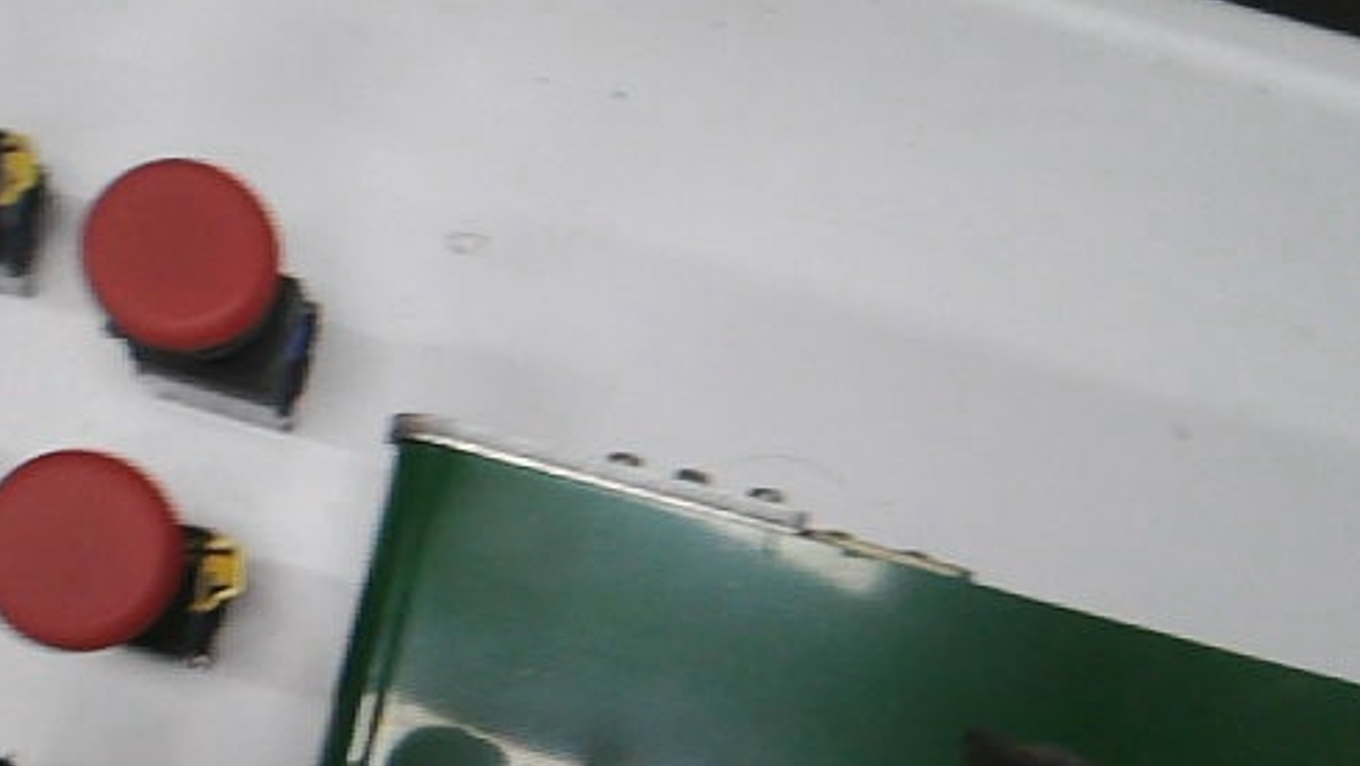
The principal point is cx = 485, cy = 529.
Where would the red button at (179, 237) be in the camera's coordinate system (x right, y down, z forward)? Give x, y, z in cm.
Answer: [-5.8, -5.5, 25.9]
